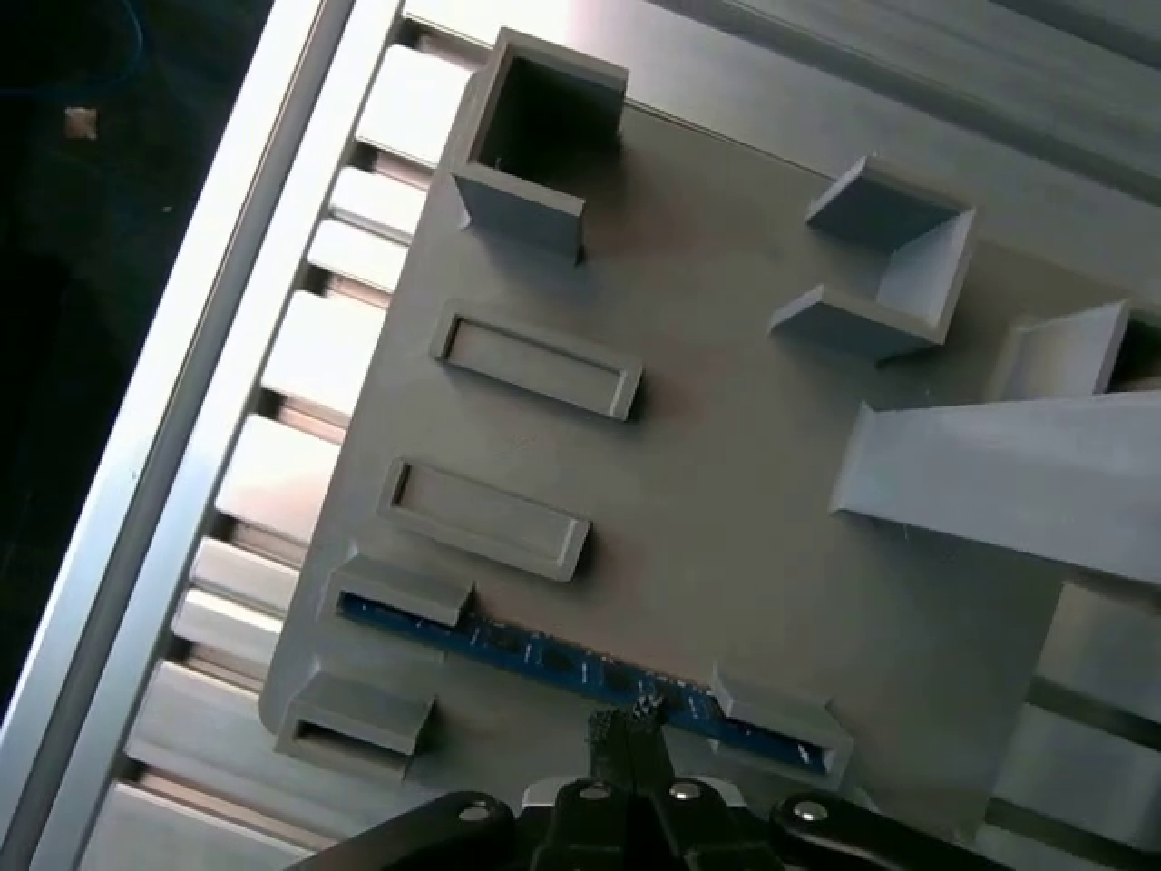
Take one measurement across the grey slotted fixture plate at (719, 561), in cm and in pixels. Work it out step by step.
Physical size: about 21.5 cm
Edge pixels: (362, 396), (1047, 624)
Size in the image = sqrt((1047 - 362)^2 + (624 - 396)^2) = 722 px
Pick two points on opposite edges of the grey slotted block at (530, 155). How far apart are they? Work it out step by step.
Physical size: about 4.8 cm
Edge pixels: (503, 232), (568, 49)
Size in the image = sqrt((568 - 503)^2 + (232 - 49)^2) = 194 px
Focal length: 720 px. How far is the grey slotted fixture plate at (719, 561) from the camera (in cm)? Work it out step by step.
Distance from the camera = focal length * physical size / size in the image = 720 * 21.5 / 722 = 21.4 cm
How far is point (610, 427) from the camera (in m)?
0.210
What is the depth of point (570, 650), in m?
0.205
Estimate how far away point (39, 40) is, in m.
1.016
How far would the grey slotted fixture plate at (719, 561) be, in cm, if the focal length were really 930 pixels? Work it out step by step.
Distance from the camera = focal length * physical size / size in the image = 930 * 21.5 / 722 = 27.7 cm
